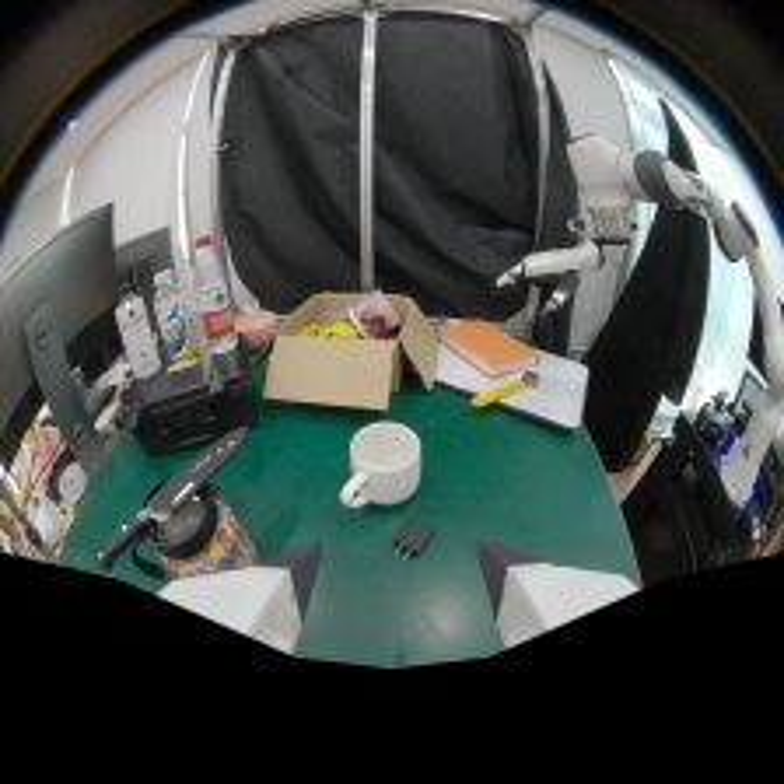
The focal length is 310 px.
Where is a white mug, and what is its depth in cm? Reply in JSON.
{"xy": [386, 456], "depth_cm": 42.3}
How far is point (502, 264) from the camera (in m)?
0.781
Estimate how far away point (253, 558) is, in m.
0.299
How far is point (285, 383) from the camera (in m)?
0.532
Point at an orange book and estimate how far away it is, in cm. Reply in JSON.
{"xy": [488, 348], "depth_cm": 67.4}
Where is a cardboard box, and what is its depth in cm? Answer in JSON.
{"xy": [327, 372], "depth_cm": 53.1}
